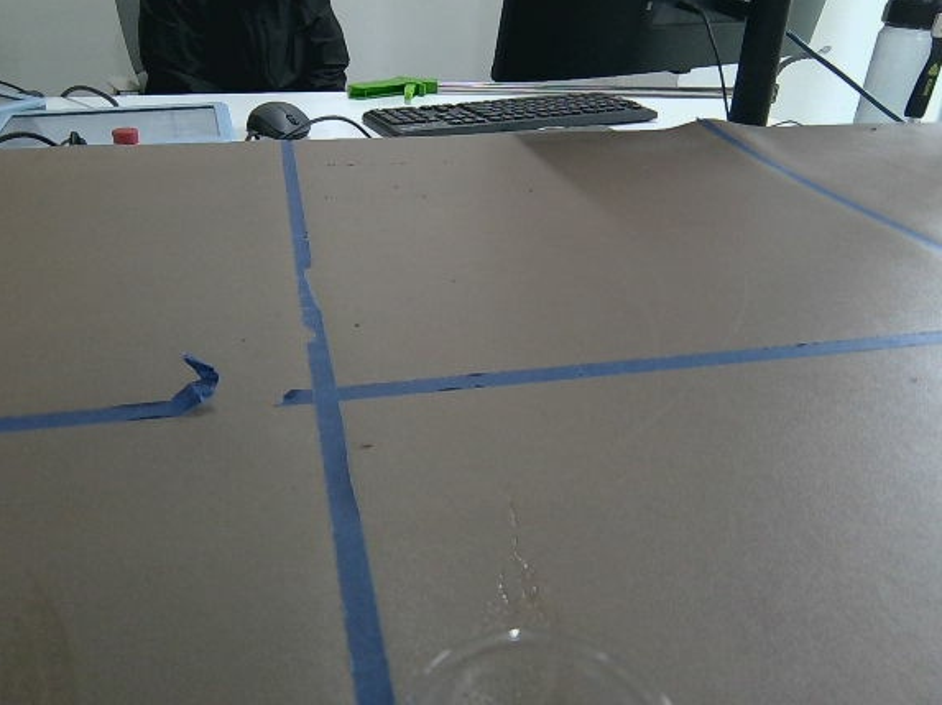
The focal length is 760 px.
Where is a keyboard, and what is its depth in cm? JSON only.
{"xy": [574, 109], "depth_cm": 117.6}
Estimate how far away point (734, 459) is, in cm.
28.8
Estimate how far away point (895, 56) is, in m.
0.839
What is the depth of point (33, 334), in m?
0.357
